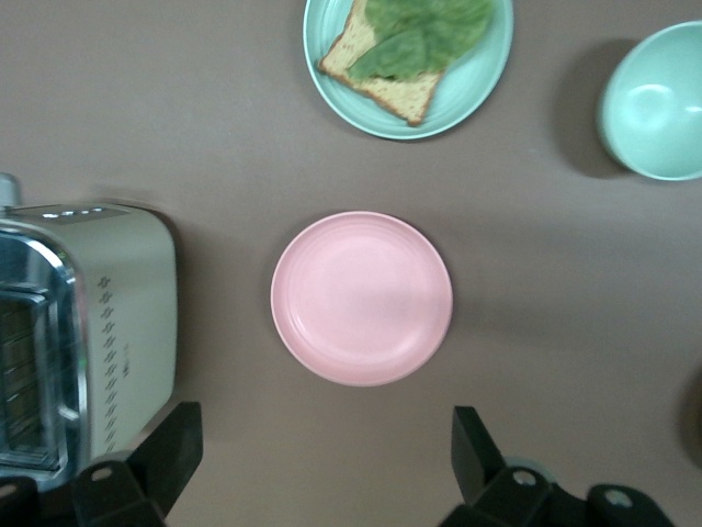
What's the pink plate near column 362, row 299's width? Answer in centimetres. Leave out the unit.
20.0

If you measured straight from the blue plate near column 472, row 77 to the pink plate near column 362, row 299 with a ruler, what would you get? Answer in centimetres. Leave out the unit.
25.9

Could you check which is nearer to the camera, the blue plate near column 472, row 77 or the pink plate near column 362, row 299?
blue plate

